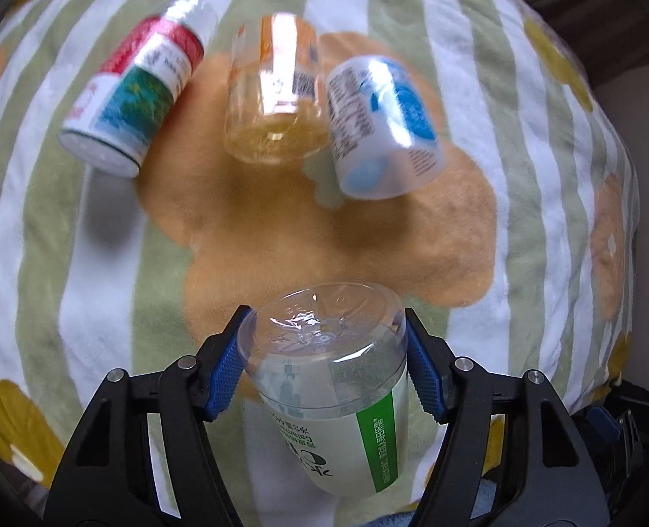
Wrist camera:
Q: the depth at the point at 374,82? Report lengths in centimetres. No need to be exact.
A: It's 11 cm away.
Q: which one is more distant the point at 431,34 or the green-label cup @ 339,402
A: It would be the point at 431,34.
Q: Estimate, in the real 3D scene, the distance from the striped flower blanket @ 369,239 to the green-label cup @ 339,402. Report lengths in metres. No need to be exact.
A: I'd say 0.11 m.
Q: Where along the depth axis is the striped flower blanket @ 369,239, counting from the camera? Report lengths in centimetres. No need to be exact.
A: I'd say 16 cm.
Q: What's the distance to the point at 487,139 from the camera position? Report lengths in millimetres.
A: Somewhere near 196 mm.
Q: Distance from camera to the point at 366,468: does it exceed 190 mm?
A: no
